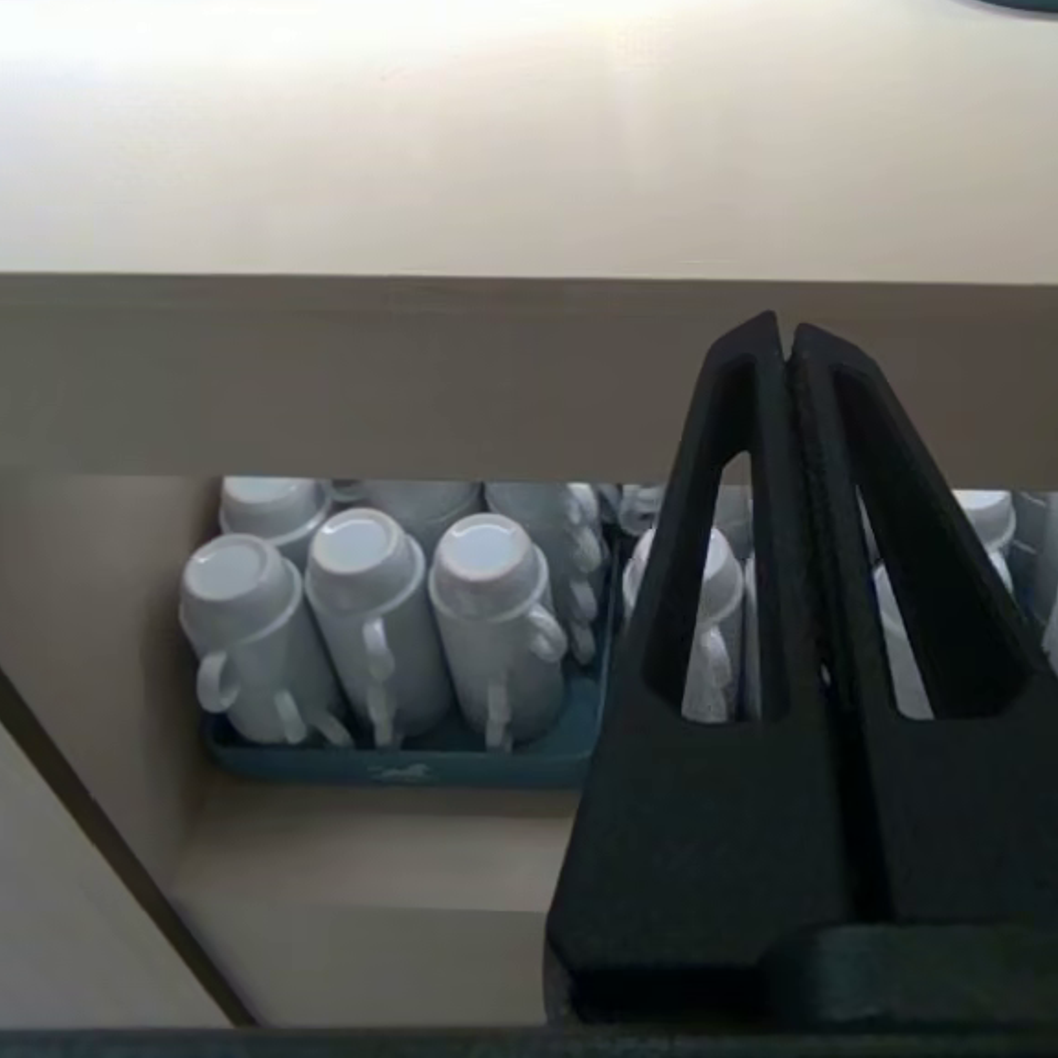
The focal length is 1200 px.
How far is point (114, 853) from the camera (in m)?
0.691
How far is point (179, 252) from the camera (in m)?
0.398
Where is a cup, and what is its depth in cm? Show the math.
Position in the image: (366, 568)
Edges: (324, 642), (428, 610)
Size in the image = sqrt((428 - 324)^2 + (642 - 610)^2) = 109 px
Actual size ≈ 6.6 cm
Distance = focal length * actual size / size in the image = 1200 * 6.6 / 109 = 72.7 cm
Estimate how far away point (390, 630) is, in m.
0.733
